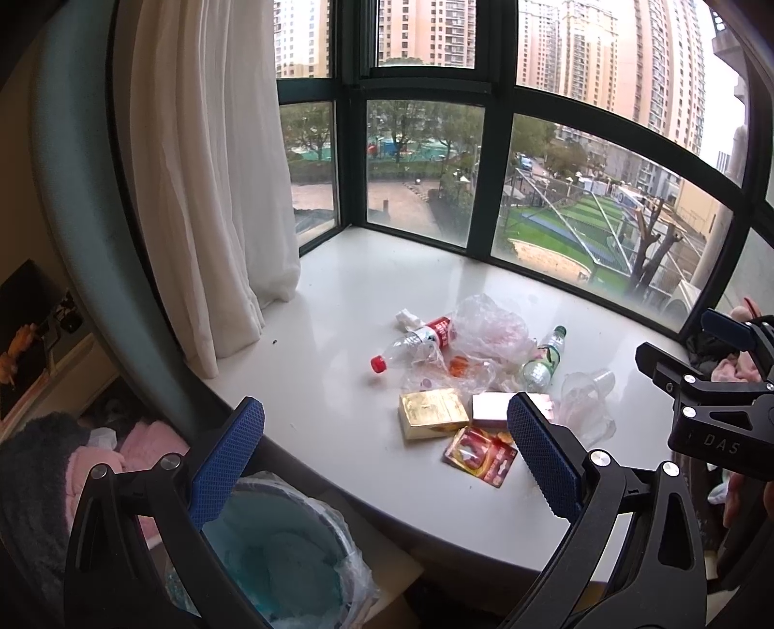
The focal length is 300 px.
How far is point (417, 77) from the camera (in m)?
0.648
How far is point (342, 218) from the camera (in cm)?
105.7
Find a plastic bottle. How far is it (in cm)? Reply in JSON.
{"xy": [401, 352], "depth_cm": 58.2}
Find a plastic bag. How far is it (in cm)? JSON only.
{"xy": [289, 549], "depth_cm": 37.3}
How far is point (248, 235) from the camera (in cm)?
56.8
